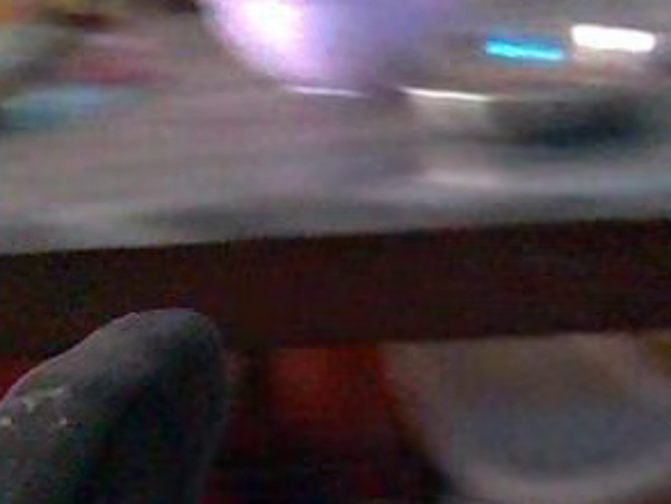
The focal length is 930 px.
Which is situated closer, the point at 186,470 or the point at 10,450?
the point at 10,450

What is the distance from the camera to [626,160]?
422 mm

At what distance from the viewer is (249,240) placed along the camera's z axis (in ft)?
1.409

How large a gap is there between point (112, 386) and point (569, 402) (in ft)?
2.866

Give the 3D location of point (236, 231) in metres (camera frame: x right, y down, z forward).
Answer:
(-0.044, -0.009, 0.433)

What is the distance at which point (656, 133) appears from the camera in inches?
17.43

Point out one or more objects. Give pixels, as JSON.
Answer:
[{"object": "purple bowl", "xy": [334, 14]}]

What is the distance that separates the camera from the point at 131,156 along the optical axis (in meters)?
0.522

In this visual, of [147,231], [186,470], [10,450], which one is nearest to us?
[10,450]

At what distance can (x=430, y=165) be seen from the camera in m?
0.459

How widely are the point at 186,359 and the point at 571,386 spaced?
87.5cm

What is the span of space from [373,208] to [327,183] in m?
0.040

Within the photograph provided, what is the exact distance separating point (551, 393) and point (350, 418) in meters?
0.213

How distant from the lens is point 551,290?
0.422 meters

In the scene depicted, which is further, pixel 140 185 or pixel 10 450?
pixel 140 185

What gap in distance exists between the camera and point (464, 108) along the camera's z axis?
475mm

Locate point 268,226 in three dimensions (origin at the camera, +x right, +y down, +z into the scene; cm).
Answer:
(-2.9, -1.1, 43.0)

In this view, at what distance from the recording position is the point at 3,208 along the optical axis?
0.468 metres
